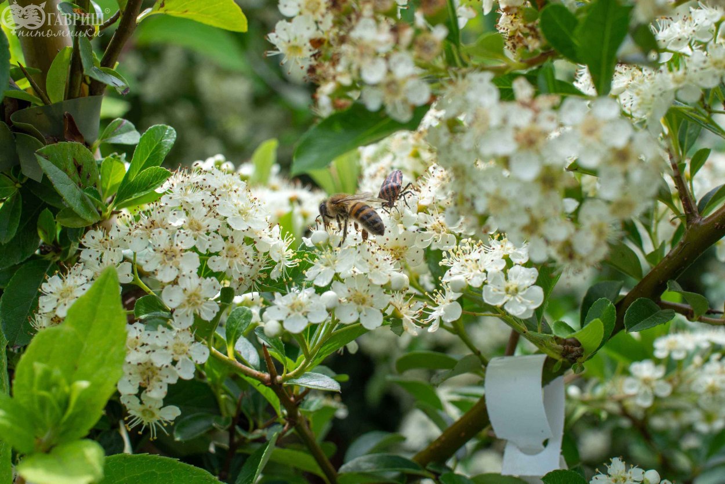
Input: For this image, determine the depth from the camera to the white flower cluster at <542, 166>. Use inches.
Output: 6.0 inches
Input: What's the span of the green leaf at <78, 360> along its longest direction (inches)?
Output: 1.2 inches
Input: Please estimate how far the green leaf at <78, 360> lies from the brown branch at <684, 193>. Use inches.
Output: 4.8 inches
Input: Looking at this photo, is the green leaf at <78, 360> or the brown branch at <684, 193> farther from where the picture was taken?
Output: the brown branch
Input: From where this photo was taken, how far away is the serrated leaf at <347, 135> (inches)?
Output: 6.6 inches
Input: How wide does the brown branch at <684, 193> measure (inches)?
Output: 0.1 inches
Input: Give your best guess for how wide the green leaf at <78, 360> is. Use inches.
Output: 0.6 inches
